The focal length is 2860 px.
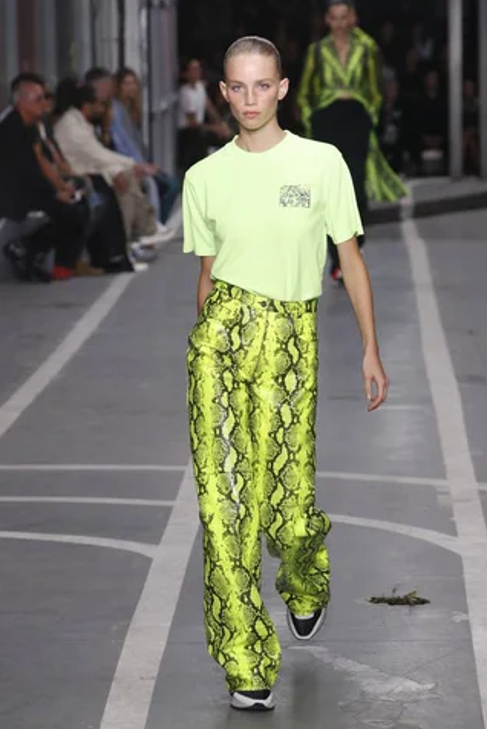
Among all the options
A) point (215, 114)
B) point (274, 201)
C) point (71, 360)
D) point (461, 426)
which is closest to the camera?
point (274, 201)

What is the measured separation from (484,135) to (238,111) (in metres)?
25.3

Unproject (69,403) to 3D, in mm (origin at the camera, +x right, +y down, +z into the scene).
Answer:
(-824, 185, 13568)

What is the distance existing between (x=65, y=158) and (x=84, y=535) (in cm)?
1189

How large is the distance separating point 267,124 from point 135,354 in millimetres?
8509

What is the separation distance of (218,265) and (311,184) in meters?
0.33

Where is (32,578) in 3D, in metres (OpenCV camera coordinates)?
(-0.67, 0.67, 9.04)

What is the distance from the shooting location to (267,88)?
715cm

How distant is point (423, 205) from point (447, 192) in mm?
1540

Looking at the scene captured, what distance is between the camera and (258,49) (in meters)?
7.17

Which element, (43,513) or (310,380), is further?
(43,513)

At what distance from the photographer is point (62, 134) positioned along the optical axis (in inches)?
868

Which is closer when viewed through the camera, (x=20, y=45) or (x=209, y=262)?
(x=209, y=262)

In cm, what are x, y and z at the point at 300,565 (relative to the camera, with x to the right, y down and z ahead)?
(15, 54, 771)

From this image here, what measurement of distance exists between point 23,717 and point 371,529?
3.02m

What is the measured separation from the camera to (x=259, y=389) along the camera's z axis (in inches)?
290

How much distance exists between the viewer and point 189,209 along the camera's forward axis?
735 centimetres

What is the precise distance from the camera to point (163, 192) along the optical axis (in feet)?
83.8

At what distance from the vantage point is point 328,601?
7967 millimetres

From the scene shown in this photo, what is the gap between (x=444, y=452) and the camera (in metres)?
11.8

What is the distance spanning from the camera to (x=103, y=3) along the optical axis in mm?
29333

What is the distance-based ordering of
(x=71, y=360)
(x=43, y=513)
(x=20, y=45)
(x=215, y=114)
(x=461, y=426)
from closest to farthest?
(x=43, y=513)
(x=461, y=426)
(x=71, y=360)
(x=20, y=45)
(x=215, y=114)

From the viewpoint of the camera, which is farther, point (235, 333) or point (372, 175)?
point (372, 175)
